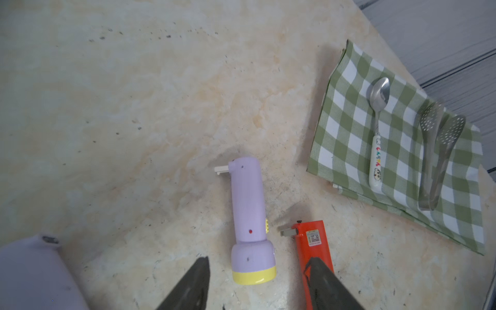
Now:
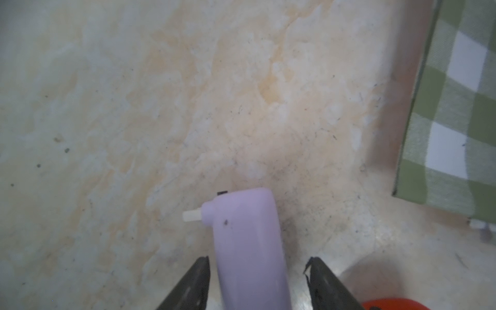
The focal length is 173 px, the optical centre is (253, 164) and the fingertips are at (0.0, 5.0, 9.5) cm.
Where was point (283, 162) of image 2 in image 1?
[261, 155]
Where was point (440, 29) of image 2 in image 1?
[323, 113]
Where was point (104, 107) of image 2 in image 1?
[168, 110]
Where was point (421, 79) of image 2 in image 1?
[317, 129]
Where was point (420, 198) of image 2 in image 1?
[315, 172]
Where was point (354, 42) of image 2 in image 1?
[294, 110]
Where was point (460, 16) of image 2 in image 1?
[329, 111]
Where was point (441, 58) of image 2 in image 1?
[323, 123]
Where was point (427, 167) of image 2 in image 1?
[318, 162]
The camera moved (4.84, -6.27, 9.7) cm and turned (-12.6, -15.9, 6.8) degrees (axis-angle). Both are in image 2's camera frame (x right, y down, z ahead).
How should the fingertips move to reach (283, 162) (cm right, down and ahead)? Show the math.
Same point in image 1: (261, 155)
Lens distortion: small
Without the rotation = (261, 155) rotated by (12.6, 15.9, -6.8) degrees = (309, 110)
Parallax in y = 110 - 162 = -52 px
Pixels from centre = 110 - 164 = -54 px
Depth = (focal length * move down - pixels from centre * move ahead) / parallax = (173 * (-6.27) - (-54) * 9.7) / (-52) = (-1084.71 - (-523.8)) / (-52) = -560.91 / (-52) = 10.8 cm
Right of the camera = (x - centre x) * depth / focal length = (283 - 253) * 10.8 / 173 = 1.9 cm
Down from the camera = (y - centre y) * depth / focal length = (162 - 164) * 10.8 / 173 = -0.1 cm
Offset = (right, down, depth) - fingertips = (1.9, -0.1, 10.8) - (0.0, 5.0, 9.5) = (1.9, -5.1, 1.3) cm
Would the fingertips close on that exact spot? no
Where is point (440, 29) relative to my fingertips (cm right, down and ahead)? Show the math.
Same point in image 1: (323, 113)
Lens distortion: small
Without the rotation = (323, 113) rotated by (12.6, 15.9, -6.8) degrees = (389, 39)
Parallax in x = 389 - 440 = -51 px
Pixels from centre = 389 - 253 = 136 px
Depth = (focal length * move right - pixels from centre * move ahead) / parallax = (173 * 4.84 - 136 * 9.7) / (-51) = (837.32 - 1319.2) / (-51) = -481.88 / (-51) = 9.4 cm
Right of the camera ≈ 10.1 cm
Down from the camera ≈ -6.9 cm
Offset = (right, down, depth) - fingertips = (10.1, -6.9, 9.4) - (0.0, 5.0, 9.5) = (10.1, -11.9, -0.1) cm
Would the fingertips close on that exact spot? no
